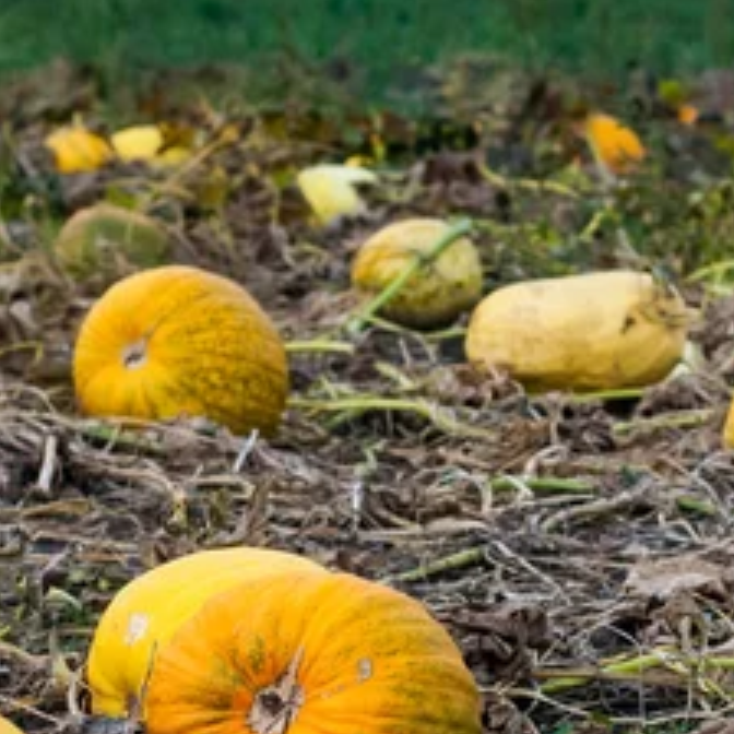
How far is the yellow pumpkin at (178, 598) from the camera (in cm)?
379.5
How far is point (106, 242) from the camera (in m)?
7.645
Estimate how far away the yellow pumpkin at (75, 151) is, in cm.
993.8
